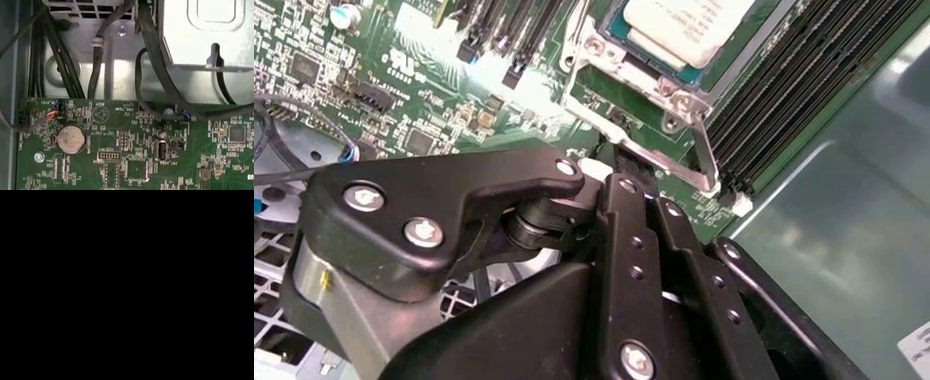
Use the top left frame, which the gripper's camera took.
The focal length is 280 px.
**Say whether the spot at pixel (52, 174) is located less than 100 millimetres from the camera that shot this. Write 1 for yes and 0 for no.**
0

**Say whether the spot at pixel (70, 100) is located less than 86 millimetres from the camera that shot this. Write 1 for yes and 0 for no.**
0

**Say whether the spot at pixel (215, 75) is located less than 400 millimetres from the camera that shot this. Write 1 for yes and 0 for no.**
1

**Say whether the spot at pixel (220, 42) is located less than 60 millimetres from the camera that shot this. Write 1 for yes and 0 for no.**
0

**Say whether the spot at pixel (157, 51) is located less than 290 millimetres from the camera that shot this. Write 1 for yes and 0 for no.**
1

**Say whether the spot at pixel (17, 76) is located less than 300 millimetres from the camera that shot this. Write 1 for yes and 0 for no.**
1

